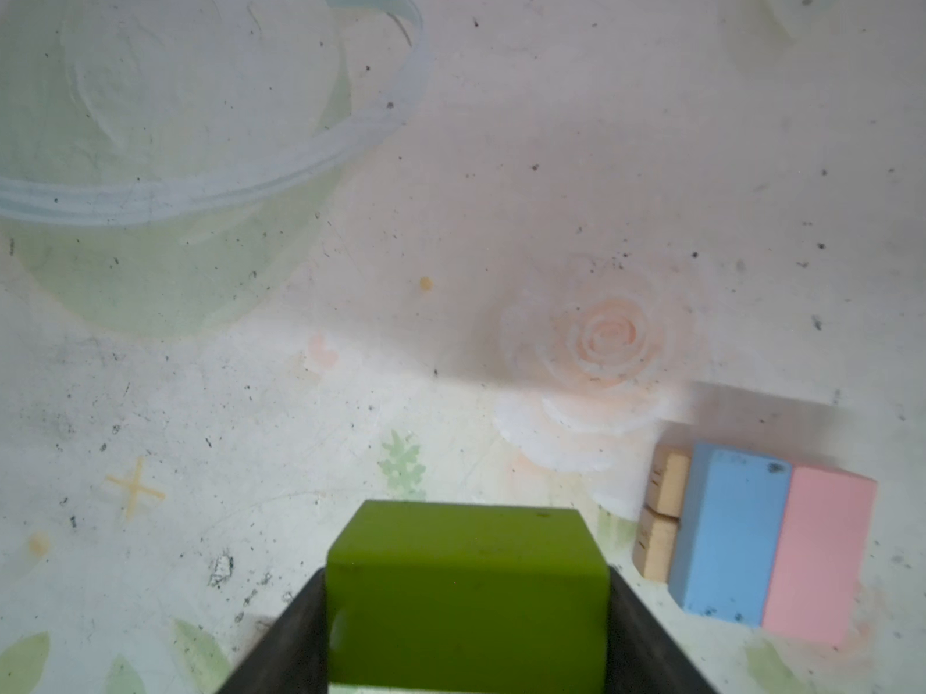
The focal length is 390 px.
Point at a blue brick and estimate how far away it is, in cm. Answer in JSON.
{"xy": [733, 508], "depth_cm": 14.7}
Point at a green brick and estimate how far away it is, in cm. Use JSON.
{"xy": [466, 590], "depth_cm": 8.2}
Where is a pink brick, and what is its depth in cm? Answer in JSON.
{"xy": [826, 521], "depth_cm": 14.4}
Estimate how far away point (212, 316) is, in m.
0.193
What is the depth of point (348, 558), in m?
0.085
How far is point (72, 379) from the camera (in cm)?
20.1
